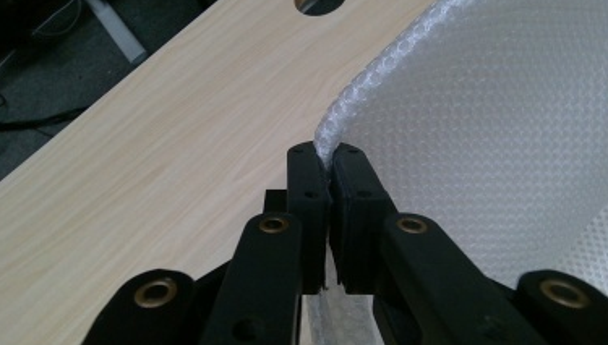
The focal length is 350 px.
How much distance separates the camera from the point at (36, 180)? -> 0.316m
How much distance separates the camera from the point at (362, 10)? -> 0.309m
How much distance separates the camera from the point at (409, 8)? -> 0.299m
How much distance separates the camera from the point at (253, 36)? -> 0.324m
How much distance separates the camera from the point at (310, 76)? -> 0.293m
